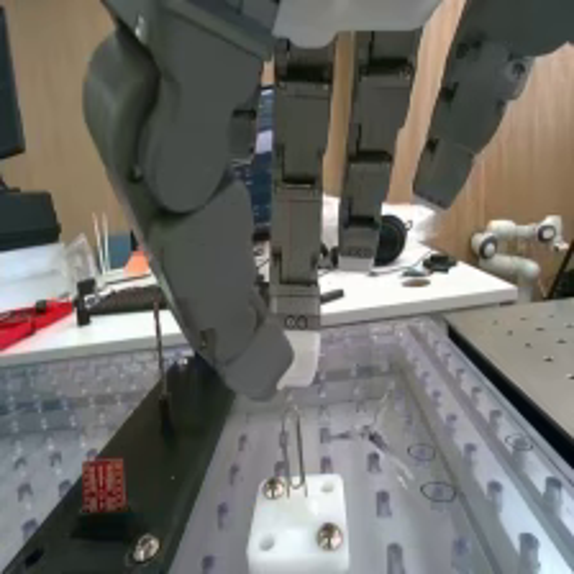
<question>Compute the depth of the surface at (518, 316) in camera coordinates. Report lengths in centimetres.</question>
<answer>32.8 centimetres</answer>
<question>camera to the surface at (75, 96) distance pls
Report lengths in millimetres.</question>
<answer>2753 millimetres</answer>
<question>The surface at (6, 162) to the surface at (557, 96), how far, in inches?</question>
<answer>168.9 inches</answer>
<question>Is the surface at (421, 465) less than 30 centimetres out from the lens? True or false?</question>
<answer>True</answer>
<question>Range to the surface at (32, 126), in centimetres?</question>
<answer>282.4 centimetres</answer>
